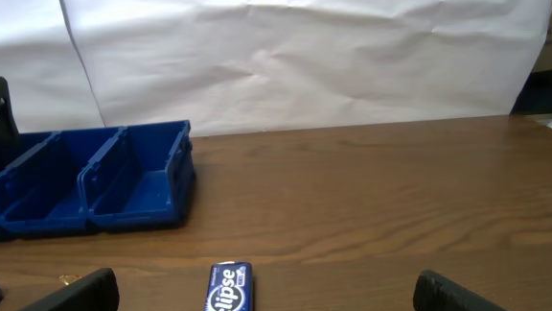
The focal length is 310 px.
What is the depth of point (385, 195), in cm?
41.8
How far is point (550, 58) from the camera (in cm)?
61.6
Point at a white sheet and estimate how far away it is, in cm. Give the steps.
Pixel: (298, 56)
Edges: (87, 67), (532, 67)
Span in the image = 532 − 87 = 445 px
Actual span ≈ 80.1 cm
Depth = focal length × actual span ÷ span in the image = 310 × 80.1 ÷ 445 = 55.8 cm
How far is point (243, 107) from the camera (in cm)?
58.3
